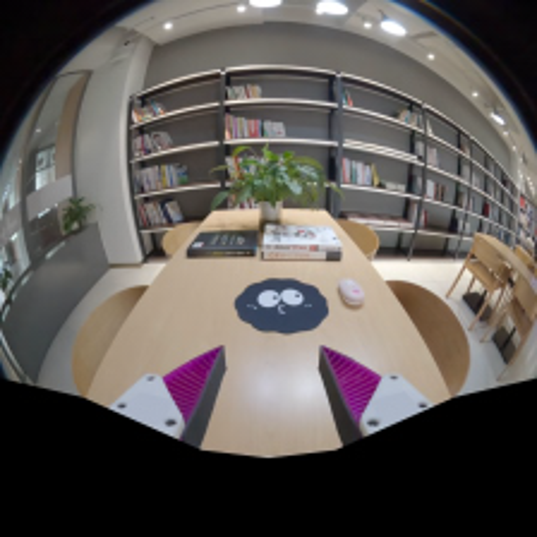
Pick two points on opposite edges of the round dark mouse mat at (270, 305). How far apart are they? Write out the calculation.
Physical span ≈ 21.6 cm
Endpoints: (236, 305), (327, 305)
Apparent span = 327 - 236 = 91 px
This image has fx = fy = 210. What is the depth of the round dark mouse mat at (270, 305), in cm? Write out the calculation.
Distance = focal length · physical span / apparent span = 210 · 21.6 / 91 = 49.8 cm
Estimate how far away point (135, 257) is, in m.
2.19
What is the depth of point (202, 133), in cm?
185.1
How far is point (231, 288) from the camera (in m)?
0.55
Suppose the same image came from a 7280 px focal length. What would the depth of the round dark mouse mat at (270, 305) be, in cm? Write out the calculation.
Distance = focal length · physical span / apparent span = 7280 · 21.6 / 91 = 1728.0 cm
